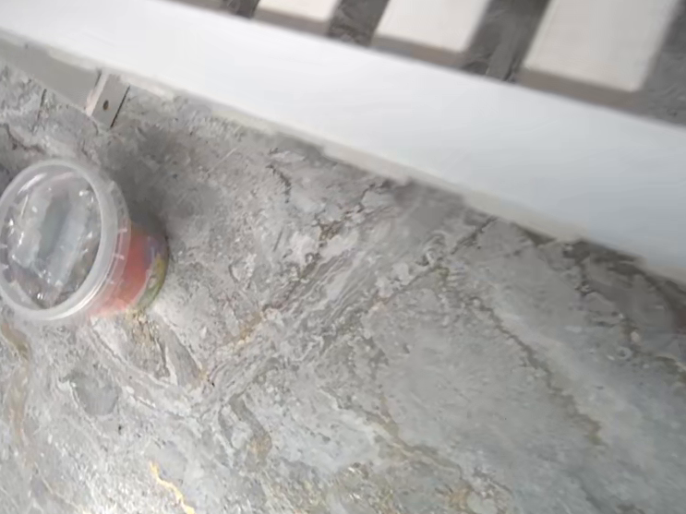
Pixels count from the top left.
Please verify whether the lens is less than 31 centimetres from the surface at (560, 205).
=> Yes.
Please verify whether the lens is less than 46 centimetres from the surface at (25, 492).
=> Yes.
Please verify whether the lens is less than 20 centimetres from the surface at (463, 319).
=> No.
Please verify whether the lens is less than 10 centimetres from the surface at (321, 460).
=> No.
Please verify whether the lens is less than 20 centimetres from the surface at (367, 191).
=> No.
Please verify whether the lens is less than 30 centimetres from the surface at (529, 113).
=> Yes.
